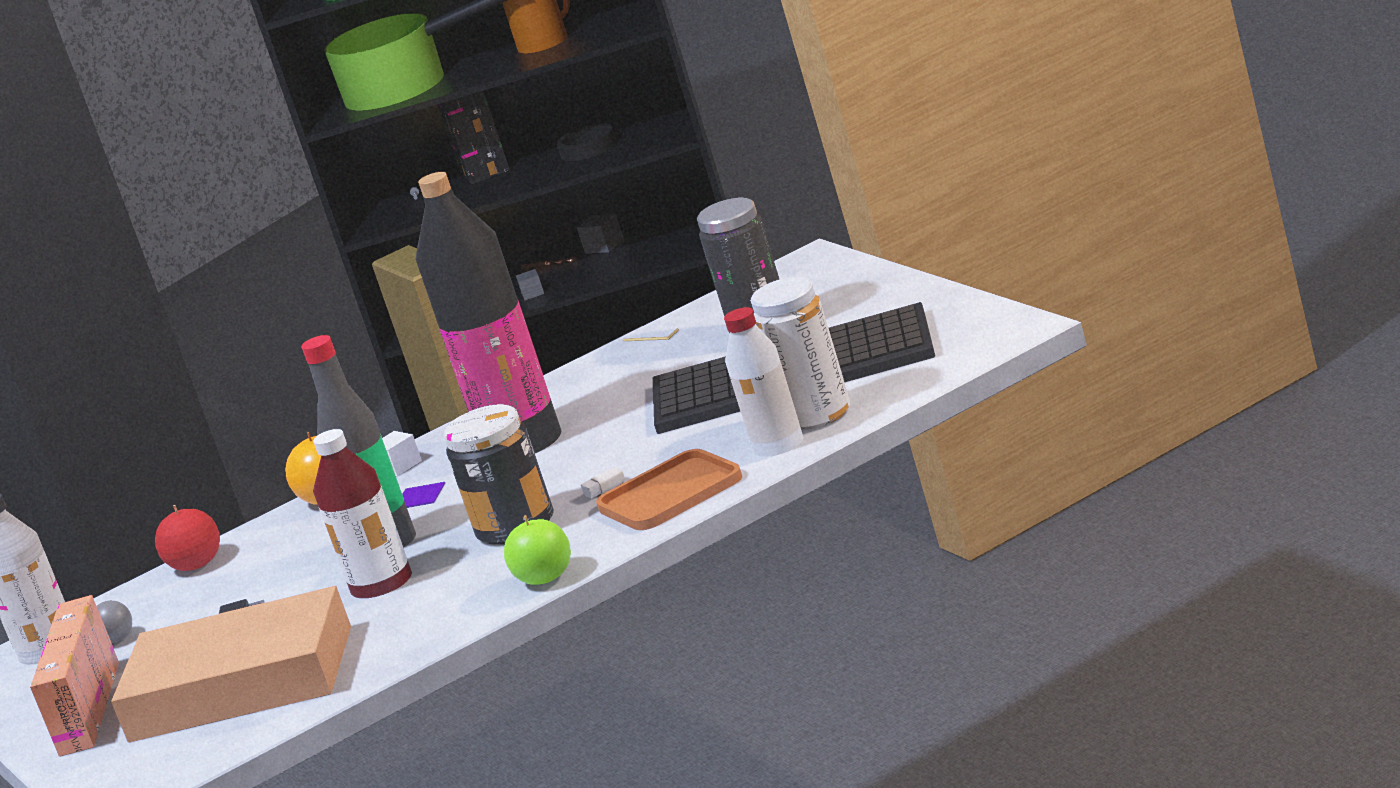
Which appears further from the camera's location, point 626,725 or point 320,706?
point 626,725

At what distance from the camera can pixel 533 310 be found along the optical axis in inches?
210.29

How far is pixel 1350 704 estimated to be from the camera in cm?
393.1

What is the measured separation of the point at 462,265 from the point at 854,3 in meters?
1.009

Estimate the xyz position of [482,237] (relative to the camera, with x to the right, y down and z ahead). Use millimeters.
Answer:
(-225, -162, 3450)

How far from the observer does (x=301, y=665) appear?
312.5 centimetres

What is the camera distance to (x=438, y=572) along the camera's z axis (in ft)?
10.889

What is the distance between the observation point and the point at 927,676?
14.070 ft

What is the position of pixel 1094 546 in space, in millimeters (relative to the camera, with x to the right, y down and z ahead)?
(531, 205, 4484)

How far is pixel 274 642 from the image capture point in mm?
3163

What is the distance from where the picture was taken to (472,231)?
11.304ft

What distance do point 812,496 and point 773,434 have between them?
155.7 cm

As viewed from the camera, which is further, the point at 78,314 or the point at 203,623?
the point at 78,314

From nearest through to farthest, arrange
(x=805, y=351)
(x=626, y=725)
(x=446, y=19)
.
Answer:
(x=805, y=351) → (x=626, y=725) → (x=446, y=19)

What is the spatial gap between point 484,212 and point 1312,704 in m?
2.023

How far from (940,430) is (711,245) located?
970mm

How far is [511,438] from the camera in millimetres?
3301
